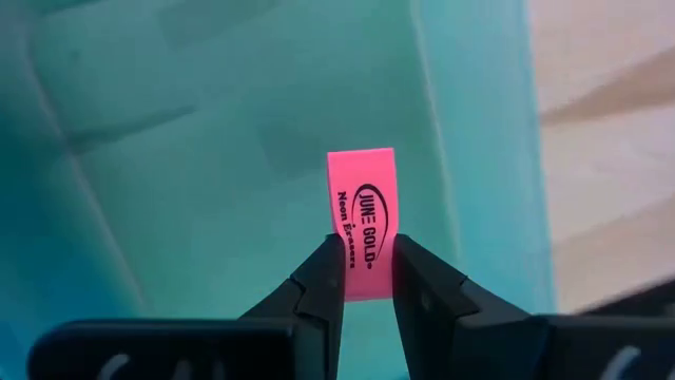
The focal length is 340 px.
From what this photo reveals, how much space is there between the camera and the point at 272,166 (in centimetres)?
16.6

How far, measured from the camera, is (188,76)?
0.152m

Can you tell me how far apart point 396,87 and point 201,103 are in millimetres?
91

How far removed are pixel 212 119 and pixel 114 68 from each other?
46 millimetres

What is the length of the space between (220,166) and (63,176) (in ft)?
0.241

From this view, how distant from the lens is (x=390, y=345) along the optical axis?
0.656 ft

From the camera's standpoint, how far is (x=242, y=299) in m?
0.185

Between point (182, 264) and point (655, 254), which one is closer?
point (182, 264)

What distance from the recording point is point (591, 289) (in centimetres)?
21.0

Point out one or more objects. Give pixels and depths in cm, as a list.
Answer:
- green bin [211,158]: 16.3 cm

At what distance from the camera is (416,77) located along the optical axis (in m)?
0.162

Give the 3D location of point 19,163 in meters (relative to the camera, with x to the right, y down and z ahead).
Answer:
(-0.146, -0.014, 0.154)

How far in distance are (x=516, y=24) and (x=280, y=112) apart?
0.393ft

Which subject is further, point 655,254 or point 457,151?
point 655,254

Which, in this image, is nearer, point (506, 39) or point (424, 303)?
point (424, 303)

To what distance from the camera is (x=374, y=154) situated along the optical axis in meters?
0.098

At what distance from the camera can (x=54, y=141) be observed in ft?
0.508

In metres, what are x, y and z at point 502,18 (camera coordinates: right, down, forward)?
(0.077, -0.082, 0.160)
